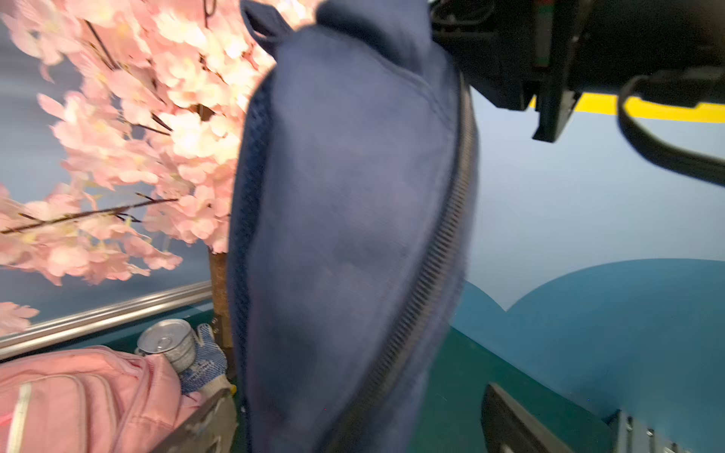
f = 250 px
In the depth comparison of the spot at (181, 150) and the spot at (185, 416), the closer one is the spot at (181, 150).
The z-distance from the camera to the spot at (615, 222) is 43.2cm.
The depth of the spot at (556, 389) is 49.9cm.
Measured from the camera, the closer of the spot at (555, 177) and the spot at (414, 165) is the spot at (414, 165).
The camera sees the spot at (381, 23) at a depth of 8.0cm.
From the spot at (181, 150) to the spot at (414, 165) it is 26.2cm.
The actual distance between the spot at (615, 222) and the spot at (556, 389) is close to 31.7cm.
